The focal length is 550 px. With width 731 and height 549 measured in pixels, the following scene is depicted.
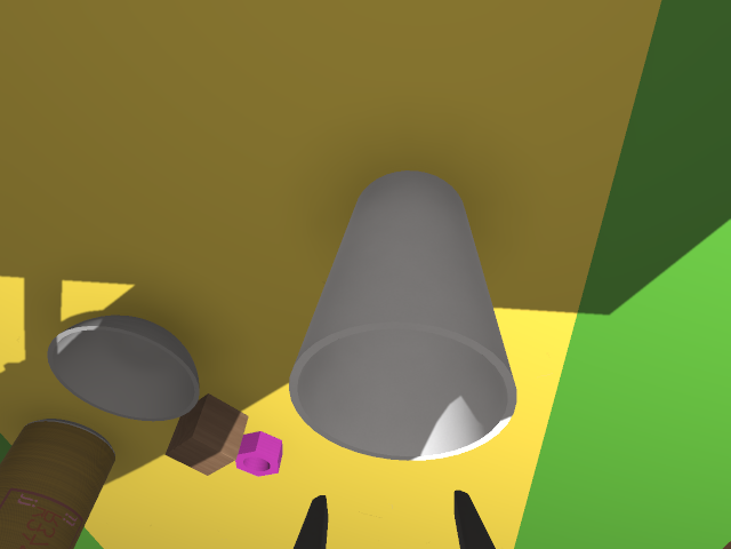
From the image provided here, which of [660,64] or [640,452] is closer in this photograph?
[660,64]

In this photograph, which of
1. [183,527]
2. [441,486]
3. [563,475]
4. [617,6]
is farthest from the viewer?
[183,527]

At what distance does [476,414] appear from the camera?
0.682 ft

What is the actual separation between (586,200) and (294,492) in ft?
1.142

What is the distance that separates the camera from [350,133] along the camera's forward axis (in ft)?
0.795

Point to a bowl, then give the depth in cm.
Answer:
[126, 367], 36.2 cm

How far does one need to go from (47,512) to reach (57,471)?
2.8 cm

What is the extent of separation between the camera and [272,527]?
1.702ft

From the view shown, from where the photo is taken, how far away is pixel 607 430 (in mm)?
371

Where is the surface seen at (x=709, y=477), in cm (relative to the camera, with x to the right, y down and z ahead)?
(25.1, 14.8, 39.8)

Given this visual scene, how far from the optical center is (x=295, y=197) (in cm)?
26.7

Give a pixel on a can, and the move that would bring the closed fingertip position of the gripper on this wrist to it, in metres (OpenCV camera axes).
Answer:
[51, 484], offset (-0.227, 0.095, 0.259)

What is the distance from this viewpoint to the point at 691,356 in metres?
0.317

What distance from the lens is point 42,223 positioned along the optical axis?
0.960ft

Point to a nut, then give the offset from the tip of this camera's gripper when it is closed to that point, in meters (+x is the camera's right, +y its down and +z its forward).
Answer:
(259, 448), offset (-0.083, 0.074, 0.272)

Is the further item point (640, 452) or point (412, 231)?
point (640, 452)

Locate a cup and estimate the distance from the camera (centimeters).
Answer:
[406, 373], 23.8 centimeters

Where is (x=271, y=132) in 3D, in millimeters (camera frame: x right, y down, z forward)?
(-42, -64, 245)

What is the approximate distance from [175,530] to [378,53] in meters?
0.509

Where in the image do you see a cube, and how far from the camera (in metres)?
[208,436], 0.365 metres

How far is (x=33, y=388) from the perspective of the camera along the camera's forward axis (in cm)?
39.8

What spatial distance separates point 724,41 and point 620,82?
0.037m
